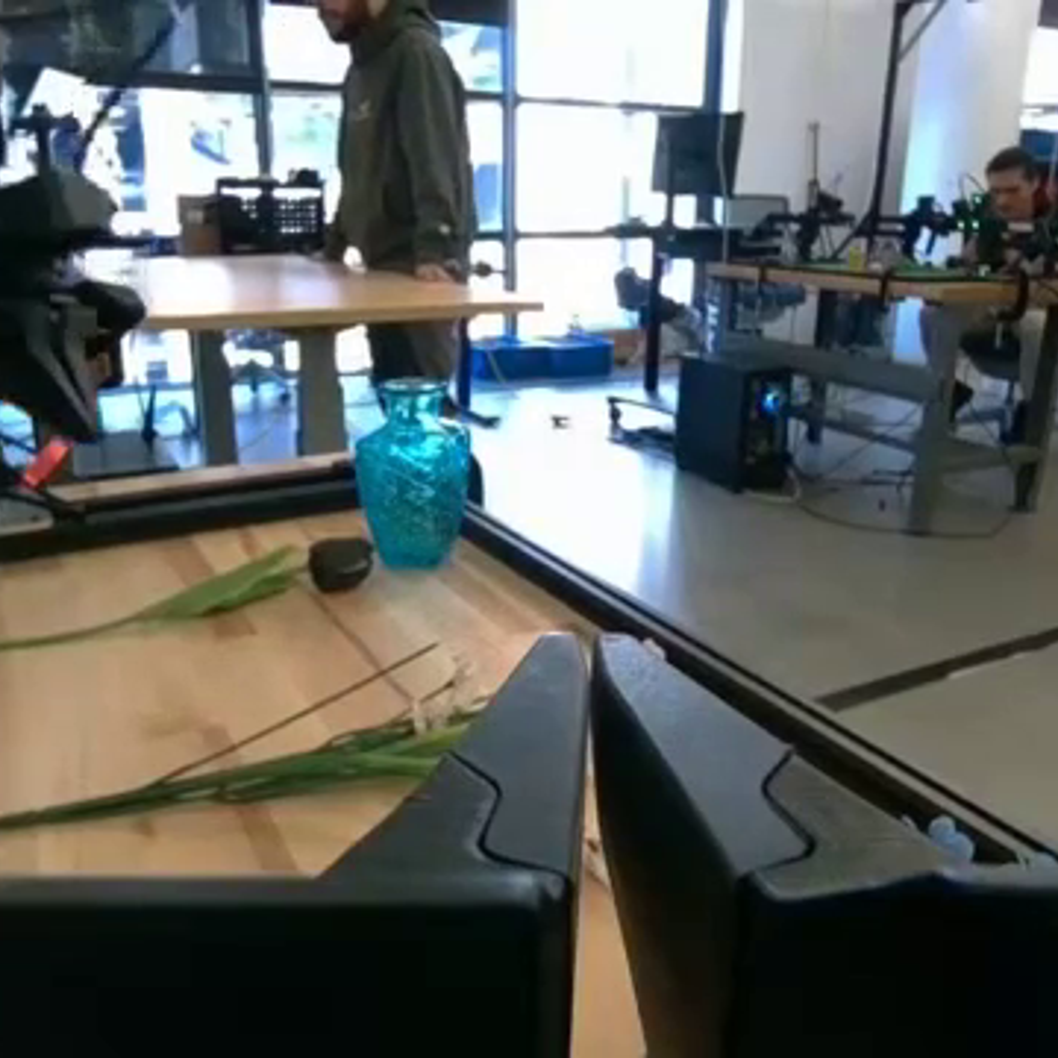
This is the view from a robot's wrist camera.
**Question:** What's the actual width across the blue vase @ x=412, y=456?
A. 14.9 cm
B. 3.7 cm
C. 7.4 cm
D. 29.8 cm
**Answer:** C

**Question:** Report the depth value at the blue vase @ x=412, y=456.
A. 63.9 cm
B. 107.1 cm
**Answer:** A

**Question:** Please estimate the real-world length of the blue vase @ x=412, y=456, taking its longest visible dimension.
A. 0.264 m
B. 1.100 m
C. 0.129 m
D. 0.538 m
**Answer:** C

